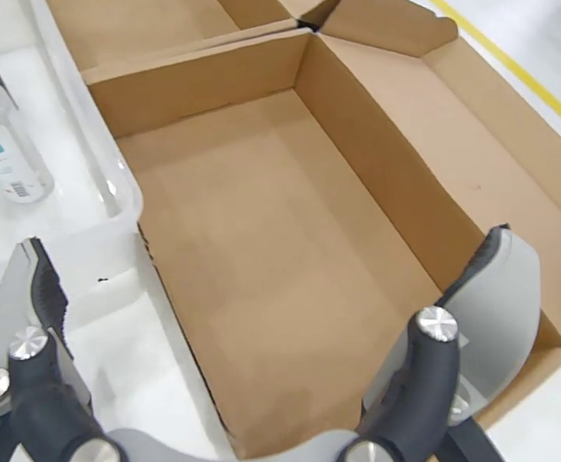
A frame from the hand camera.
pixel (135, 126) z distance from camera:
12.7 inches
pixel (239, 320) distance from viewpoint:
11.1 inches
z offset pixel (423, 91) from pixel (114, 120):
3.7 inches
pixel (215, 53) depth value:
12.0 inches
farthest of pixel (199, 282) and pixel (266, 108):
pixel (266, 108)
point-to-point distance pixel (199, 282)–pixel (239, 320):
1.7 inches
